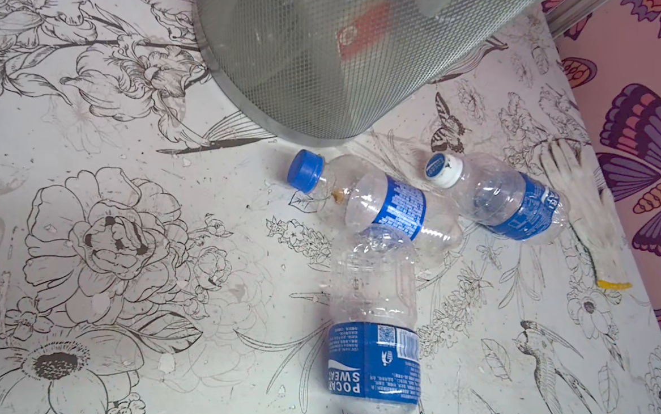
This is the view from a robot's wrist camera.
**Question:** Compared with pixel 310,271, is pixel 28,357 farther from the camera? Reply YES or NO.
**Answer:** NO

**Question:** How distant is pixel 640,102 from pixel 18,382? (in mm) Number only.
**Answer:** 904

**Question:** What is the distance between the camera and pixel 18,382? (in mm) Number only.
**Answer:** 181

**Question:** Which one is deeper in the image, pixel 258,266 or pixel 640,102?
**Answer:** pixel 640,102

**Question:** What distance separates pixel 310,271 from pixel 28,357? (in mm) Number only.
**Answer:** 210

